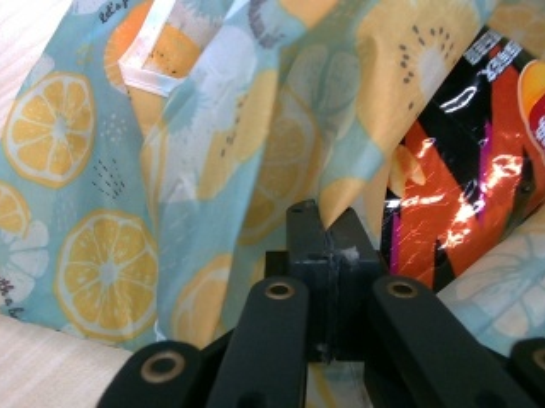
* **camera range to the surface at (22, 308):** 0.17 meters.
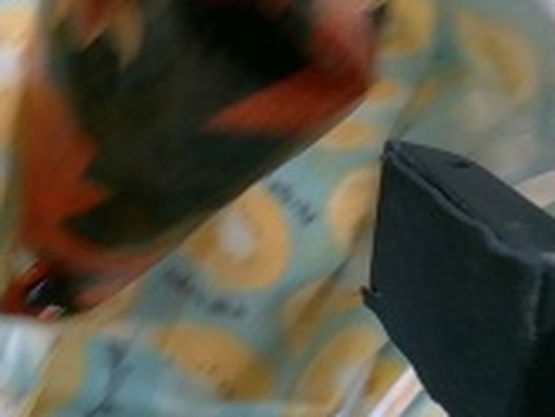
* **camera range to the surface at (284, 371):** 0.26 meters.
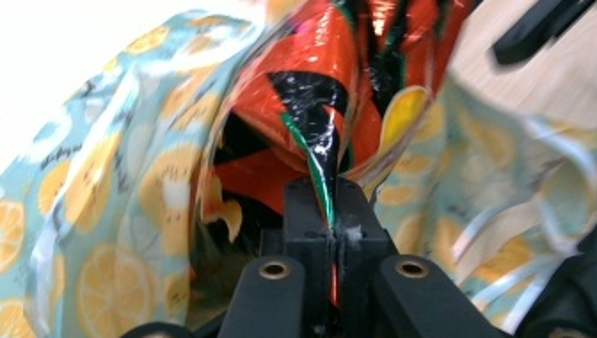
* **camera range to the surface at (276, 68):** 0.11 meters.
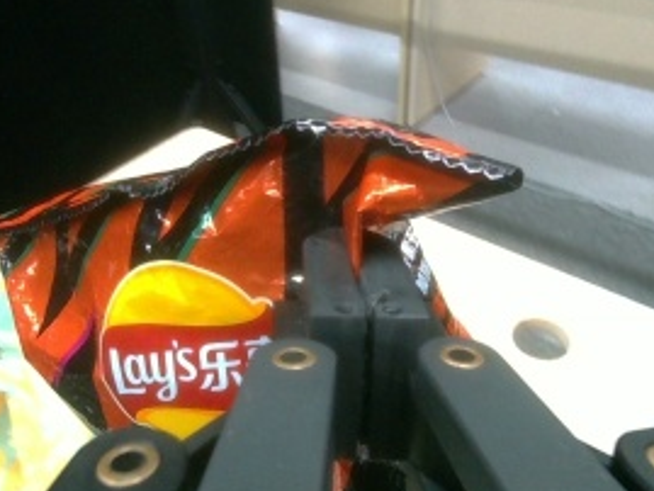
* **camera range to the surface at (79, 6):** 1.14 meters.
